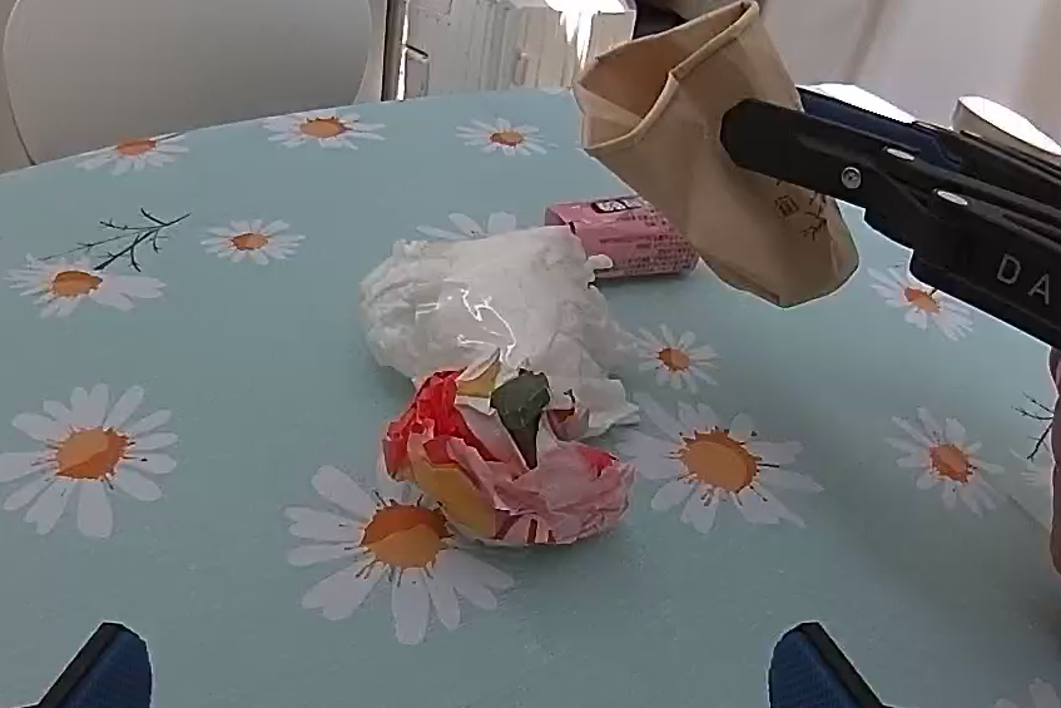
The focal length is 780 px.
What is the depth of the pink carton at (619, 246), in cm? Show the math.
Actual span ≈ 3.4 cm
Endpoints: (617, 198), (622, 280)
Span in the image = √((622 − 617)² + (280 − 198)²) = 82 px
Depth = focal length × actual span / span in the image = 780 × 3.4 / 82 = 32.3 cm
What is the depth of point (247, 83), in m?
0.741
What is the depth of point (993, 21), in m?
0.756
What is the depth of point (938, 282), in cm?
13.8
